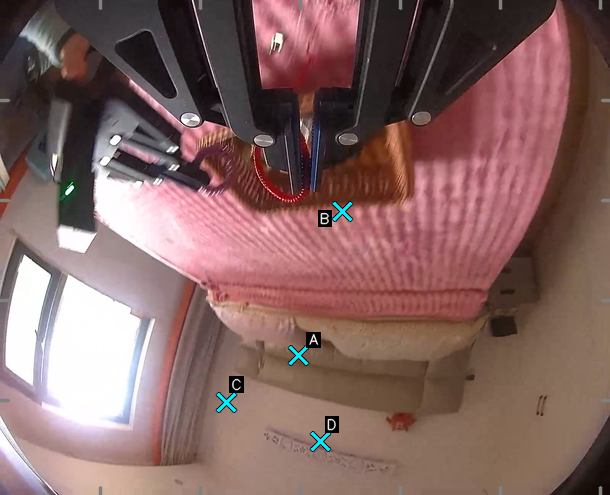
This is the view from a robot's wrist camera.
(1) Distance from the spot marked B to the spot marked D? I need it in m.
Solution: About 1.87 meters, straight-line.
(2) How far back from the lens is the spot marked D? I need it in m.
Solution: Looks like 1.37 meters.
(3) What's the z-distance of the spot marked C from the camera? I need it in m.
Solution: Close to 1.85 meters.
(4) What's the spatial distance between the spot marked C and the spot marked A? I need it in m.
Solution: approx 1.04 meters
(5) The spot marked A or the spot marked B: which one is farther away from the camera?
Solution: It would be the spot marked A.
